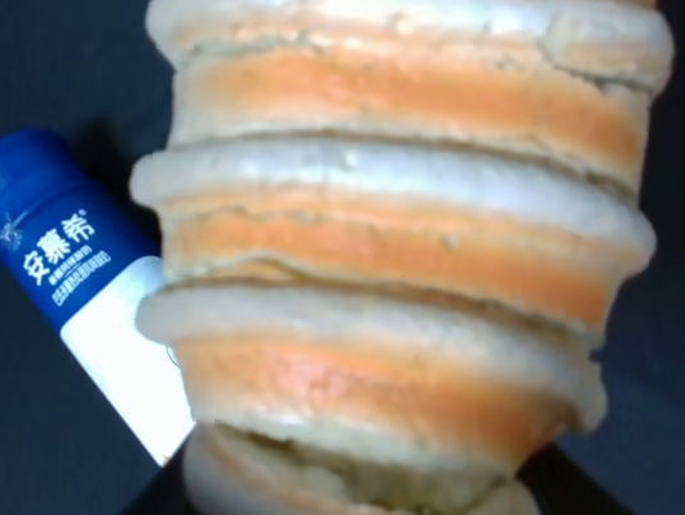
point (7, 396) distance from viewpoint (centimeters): 30
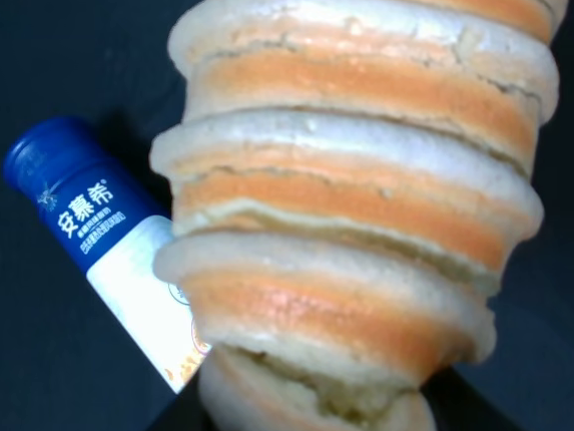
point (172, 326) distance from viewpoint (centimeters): 25
